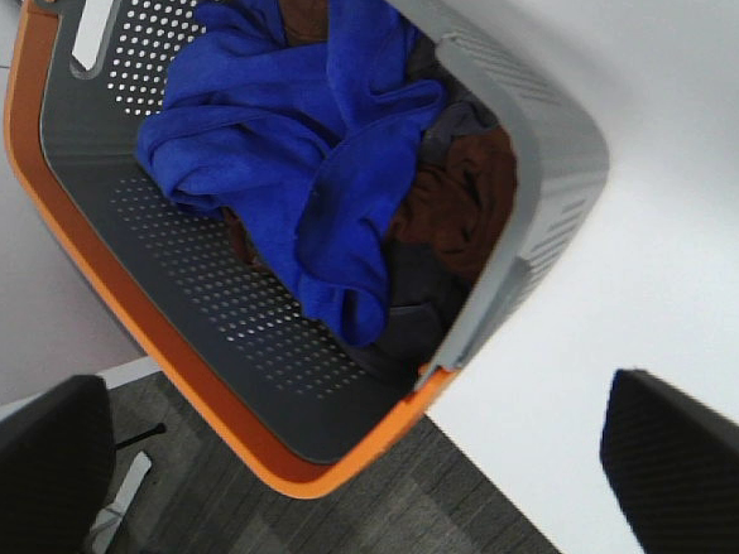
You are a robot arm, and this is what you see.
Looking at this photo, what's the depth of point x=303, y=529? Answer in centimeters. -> It's 179.6 cm away.
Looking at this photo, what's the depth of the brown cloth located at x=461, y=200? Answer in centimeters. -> Depth: 42.9 cm.
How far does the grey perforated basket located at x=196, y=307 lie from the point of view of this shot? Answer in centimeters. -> 45.5 cm or so.
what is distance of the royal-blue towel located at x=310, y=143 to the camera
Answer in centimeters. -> 46.3 cm.
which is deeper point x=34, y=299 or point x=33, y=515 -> Point x=34, y=299 is deeper.
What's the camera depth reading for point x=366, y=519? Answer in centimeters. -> 164.4 cm from the camera.
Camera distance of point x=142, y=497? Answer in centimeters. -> About 225.9 cm.
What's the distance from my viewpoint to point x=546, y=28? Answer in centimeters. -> About 42.2 cm.
